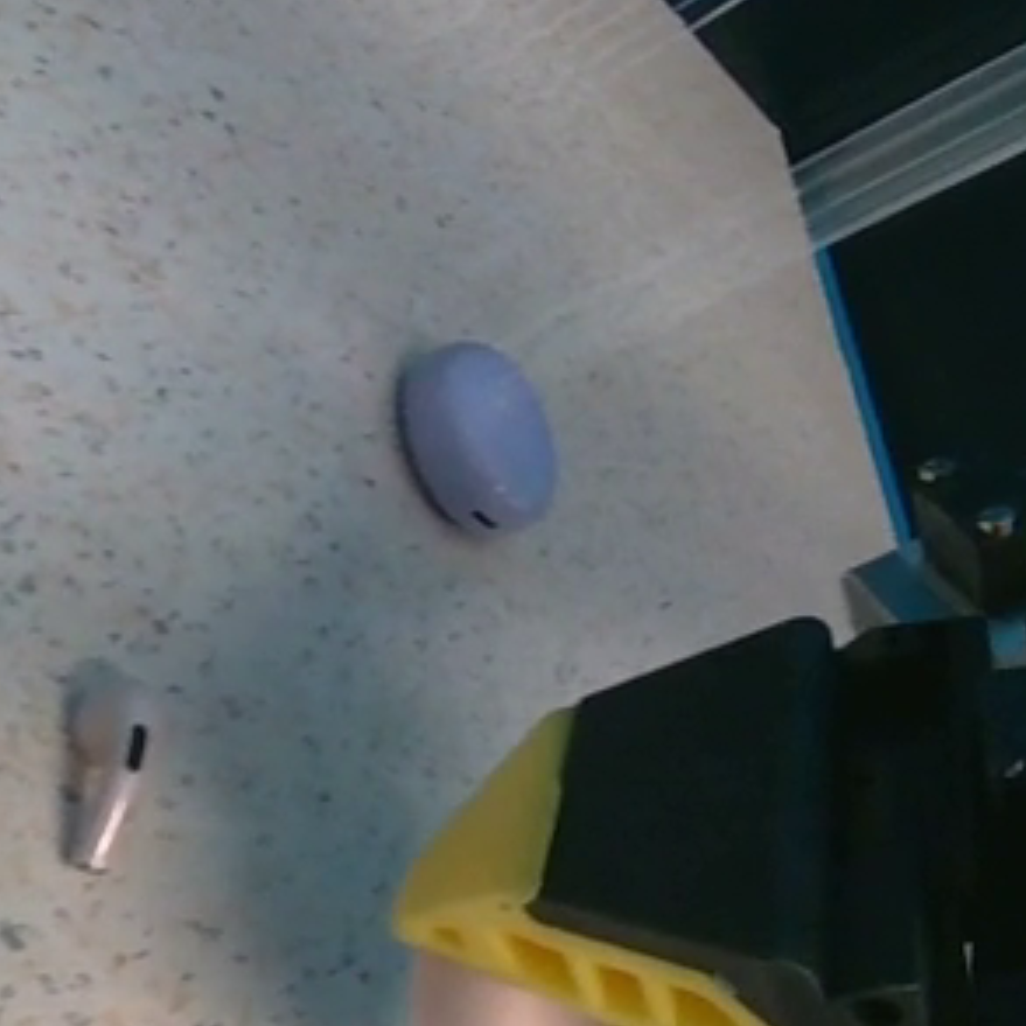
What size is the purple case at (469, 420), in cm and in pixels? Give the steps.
Actual size ≈ 4.8 cm
Endpoints: (444, 343), (506, 529)
Apparent size = √((506 − 444)² + (529 − 343)²) = 196 px
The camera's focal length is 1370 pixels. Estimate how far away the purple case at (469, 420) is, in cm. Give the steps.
Depth = focal length × actual size / apparent size = 1370 × 4.8 / 196 = 33.6 cm
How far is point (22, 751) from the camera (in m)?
0.21
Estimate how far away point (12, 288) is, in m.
0.24
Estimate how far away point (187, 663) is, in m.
0.25
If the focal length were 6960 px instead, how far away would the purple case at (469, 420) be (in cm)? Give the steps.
Depth = focal length × actual size / apparent size = 6960 × 4.8 / 196 = 170.4 cm
